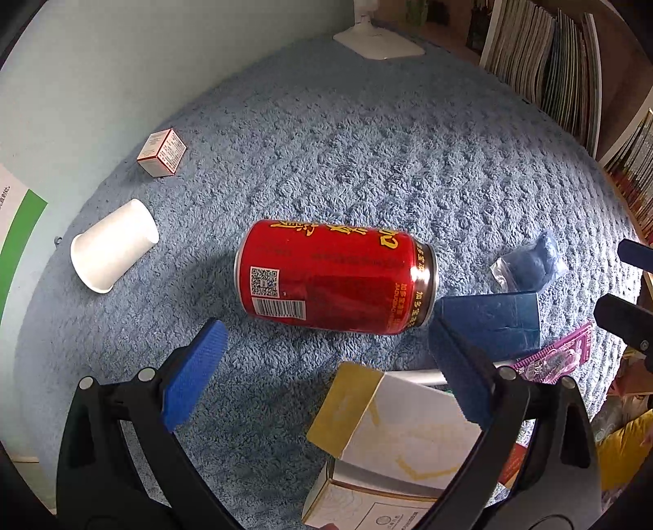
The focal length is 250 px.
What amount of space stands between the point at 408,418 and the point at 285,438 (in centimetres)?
10.3

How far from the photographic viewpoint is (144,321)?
0.201m

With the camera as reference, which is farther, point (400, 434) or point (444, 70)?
point (444, 70)

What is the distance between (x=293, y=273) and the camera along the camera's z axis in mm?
134

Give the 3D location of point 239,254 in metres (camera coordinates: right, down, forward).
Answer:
(-0.051, -0.002, 0.140)

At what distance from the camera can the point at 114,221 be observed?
18.4 cm

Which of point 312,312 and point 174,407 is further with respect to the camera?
point 312,312

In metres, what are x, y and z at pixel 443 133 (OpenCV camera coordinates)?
(0.132, -0.141, 0.240)

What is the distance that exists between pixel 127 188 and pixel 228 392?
1.027ft

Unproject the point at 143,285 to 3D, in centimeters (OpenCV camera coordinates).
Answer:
(-19.5, 3.0, 21.5)

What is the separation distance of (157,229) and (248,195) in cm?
11.6

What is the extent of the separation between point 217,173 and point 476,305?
0.915ft

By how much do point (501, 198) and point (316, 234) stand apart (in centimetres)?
20.1

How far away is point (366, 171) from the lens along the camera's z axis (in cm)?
23.1

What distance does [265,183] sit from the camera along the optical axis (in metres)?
0.236

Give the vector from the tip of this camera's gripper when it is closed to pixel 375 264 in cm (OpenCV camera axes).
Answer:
(2.6, -3.1, 0.2)

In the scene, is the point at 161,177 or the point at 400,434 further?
the point at 161,177

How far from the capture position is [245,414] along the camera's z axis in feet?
0.551

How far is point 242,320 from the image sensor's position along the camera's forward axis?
19.5 centimetres

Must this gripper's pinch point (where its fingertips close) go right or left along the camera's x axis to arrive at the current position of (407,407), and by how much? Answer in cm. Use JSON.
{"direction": "right", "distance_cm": 4.5}

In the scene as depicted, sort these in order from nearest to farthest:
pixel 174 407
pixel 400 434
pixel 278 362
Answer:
pixel 174 407 < pixel 400 434 < pixel 278 362

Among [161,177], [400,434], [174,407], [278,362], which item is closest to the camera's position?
[174,407]

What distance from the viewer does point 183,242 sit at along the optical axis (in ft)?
0.741

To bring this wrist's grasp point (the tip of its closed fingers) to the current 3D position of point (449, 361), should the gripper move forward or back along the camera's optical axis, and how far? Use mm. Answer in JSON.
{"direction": "back", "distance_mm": 41}

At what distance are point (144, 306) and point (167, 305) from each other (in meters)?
0.036

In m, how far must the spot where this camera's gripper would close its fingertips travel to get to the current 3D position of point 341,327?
0.021

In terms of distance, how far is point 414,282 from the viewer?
0.132m
